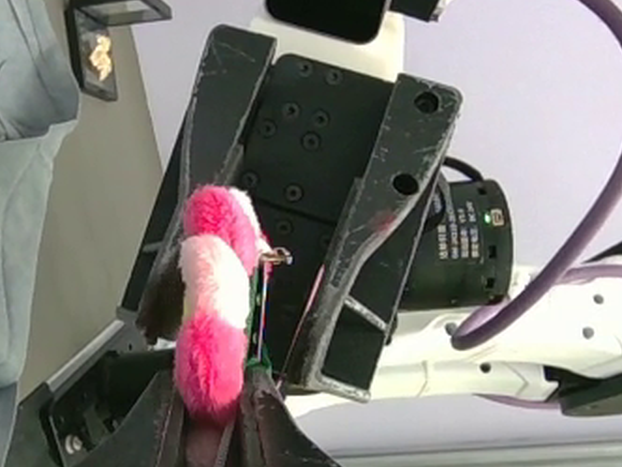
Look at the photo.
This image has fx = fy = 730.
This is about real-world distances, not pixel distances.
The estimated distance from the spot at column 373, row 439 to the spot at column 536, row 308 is 505 millimetres.
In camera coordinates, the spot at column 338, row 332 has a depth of 224 millimetres.
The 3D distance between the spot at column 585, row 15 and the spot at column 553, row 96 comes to 77 millimetres.
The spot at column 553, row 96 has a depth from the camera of 773 millimetres.
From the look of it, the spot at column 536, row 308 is 431 millimetres from the camera.
